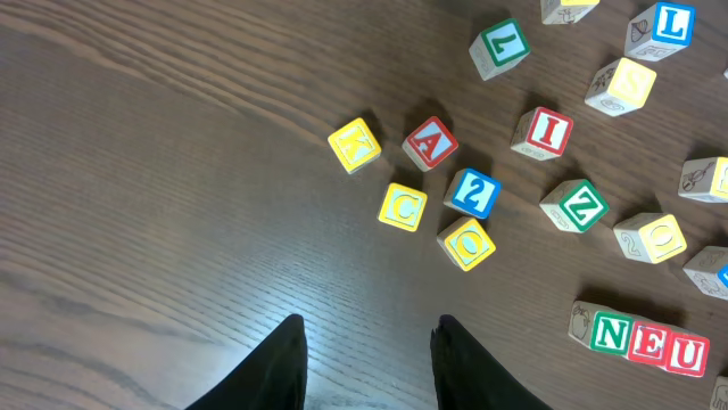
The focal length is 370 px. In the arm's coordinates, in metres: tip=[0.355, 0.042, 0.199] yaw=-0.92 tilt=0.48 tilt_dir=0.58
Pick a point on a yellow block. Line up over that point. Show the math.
Yellow block: pixel (353, 141)
Going straight down, the gripper lands at: (355, 253)
Error right in the picture ≈ -0.002 m
Error up in the picture ≈ 0.085 m
Picture right, in the arm's axes = (cos(yaw), sin(yaw)) = (cos(-0.92), sin(-0.92)) = (0.606, -0.796)
Picture up, in the arm's axes = (-sin(yaw), cos(yaw)) = (0.796, 0.606)
Move = error right × picture right + error up × picture up = -0.002 × (0.606, -0.796) + 0.085 × (0.796, 0.606) = (0.066, 0.053) m
Target = tip + move = (0.355, 0.042) + (0.066, 0.053) = (0.421, 0.095) m
Length of the move = √(0.066² + 0.053²) = 0.085 m
Lined up before moving (within 0.02 m)? 0.085 ≥ 0.02, so no
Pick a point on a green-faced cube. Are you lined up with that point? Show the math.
Green-faced cube: pixel (498, 49)
Going straight down, the gripper lands at: (355, 253)
Error right in the picture ≈ 0.105 m
Error up in the picture ≈ 0.155 m
Picture right, in the arm's axes = (cos(yaw), sin(yaw)) = (cos(-0.92), sin(-0.92)) = (0.606, -0.796)
Picture up, in the arm's axes = (-sin(yaw), cos(yaw)) = (0.796, 0.606)
Move = error right × picture right + error up × picture up = 0.105 × (0.606, -0.796) + 0.155 × (0.796, 0.606) = (0.187, 0.010) m
Target = tip + move = (0.355, 0.042) + (0.187, 0.010) = (0.542, 0.052) m
Length of the move = √(0.187² + 0.010²) = 0.187 m
Lined up (within 0.02 m)? 0.187 ≥ 0.02, so no
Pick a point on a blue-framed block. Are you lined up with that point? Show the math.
Blue-framed block: pixel (658, 38)
Going straight down, the gripper lands at: (355, 253)
Error right in the picture ≈ 0.227 m
Error up in the picture ≈ 0.166 m
Picture right, in the arm's axes = (cos(yaw), sin(yaw)) = (cos(-0.92), sin(-0.92)) = (0.606, -0.796)
Picture up, in the arm's axes = (-sin(yaw), cos(yaw)) = (0.796, 0.606)
Move = error right × picture right + error up × picture up = 0.227 × (0.606, -0.796) + 0.166 × (0.796, 0.606) = (0.270, -0.080) m
Target = tip + move = (0.355, 0.042) + (0.270, -0.080) = (0.625, -0.038) m
Length of the move = √(0.270² + (-0.080)²) = 0.282 m
Lined up (within 0.02 m)? 0.282 ≥ 0.02, so no
